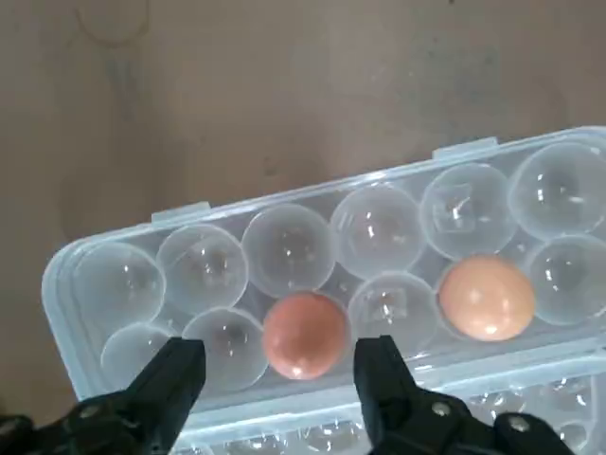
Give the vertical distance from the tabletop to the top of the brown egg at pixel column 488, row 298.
51mm.
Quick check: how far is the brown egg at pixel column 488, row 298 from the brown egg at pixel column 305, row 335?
89mm.
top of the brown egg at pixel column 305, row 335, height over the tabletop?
50mm.
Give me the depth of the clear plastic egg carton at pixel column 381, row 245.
200mm.
